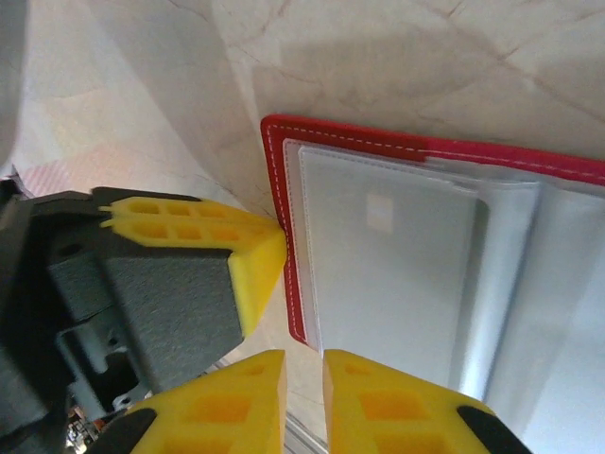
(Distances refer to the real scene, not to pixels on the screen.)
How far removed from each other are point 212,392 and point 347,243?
0.064 metres

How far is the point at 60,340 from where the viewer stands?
101mm

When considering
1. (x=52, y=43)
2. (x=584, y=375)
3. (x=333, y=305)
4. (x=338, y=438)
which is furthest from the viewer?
(x=52, y=43)

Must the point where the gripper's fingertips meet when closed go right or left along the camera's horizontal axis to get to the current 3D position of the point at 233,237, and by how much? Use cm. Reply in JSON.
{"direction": "left", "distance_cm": 2.4}

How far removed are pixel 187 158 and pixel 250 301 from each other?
0.086 m

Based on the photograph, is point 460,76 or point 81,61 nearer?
point 460,76

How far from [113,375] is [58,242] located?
0.047 m

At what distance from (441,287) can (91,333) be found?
10.0 centimetres

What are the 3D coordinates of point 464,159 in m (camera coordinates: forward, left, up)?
(0.085, -0.038, 0.016)

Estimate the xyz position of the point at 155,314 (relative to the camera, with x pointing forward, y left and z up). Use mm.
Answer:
(108, 42, -25)

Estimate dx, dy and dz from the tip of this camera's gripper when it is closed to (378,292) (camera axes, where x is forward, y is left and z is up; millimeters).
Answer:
(26, -24, 14)

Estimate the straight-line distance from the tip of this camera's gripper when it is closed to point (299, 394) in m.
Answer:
0.134

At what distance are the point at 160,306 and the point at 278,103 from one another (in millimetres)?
73

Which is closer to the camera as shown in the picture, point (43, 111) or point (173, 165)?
point (173, 165)

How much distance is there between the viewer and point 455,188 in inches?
3.41

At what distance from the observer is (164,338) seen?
0.369 ft

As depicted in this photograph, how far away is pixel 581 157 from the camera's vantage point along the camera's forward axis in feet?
0.239

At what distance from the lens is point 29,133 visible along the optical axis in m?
0.346

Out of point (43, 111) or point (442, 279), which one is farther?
point (43, 111)

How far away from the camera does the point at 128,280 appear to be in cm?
10.0

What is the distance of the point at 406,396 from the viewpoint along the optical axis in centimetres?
6.9

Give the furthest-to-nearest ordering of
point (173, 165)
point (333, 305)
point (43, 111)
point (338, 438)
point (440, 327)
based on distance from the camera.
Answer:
point (43, 111) → point (173, 165) → point (333, 305) → point (440, 327) → point (338, 438)

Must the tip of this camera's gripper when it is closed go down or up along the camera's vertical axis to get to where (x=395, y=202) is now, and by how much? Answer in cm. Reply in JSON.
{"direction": "up", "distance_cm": 4.2}

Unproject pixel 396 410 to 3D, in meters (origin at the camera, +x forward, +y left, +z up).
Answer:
(0.070, -0.019, -0.035)

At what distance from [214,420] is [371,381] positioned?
1.24 inches

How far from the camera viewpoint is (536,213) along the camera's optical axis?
0.078 meters

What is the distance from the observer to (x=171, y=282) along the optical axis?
0.106 metres
